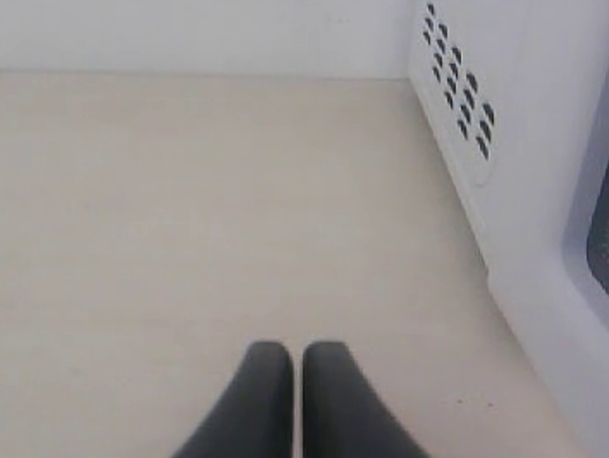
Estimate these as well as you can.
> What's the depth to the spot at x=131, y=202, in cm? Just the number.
51.8
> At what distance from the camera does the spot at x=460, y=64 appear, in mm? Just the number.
502
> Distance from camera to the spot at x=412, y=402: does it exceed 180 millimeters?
Yep
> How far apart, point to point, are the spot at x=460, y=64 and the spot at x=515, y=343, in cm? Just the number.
17.4
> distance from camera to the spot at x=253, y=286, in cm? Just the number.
45.3
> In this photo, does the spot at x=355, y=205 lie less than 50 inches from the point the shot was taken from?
Yep
